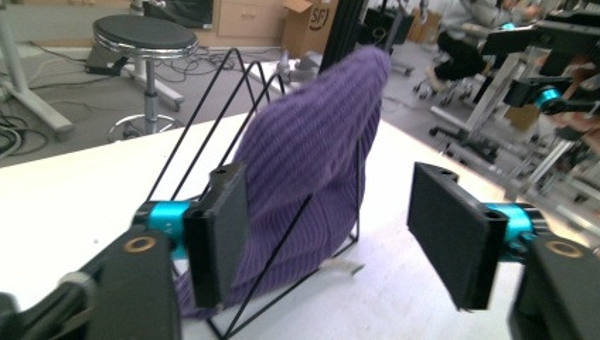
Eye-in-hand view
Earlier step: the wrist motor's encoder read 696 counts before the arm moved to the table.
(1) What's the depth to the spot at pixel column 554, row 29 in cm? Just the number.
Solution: 26.4
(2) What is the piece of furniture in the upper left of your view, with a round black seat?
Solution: A stool
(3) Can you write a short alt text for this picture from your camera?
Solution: A robot gripper's open jaws face a purple knitted item on a black wire rack on a white table.
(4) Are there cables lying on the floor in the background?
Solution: Yes, there are.
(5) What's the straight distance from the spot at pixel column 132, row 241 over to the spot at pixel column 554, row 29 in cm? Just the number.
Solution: 35.1
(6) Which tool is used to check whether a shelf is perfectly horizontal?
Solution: A spirit level
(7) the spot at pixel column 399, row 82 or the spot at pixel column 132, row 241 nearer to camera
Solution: spot at pixel column 132, row 241
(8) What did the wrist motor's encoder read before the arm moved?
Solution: 696 counts
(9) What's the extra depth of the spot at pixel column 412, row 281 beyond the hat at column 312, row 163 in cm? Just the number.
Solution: 18.3
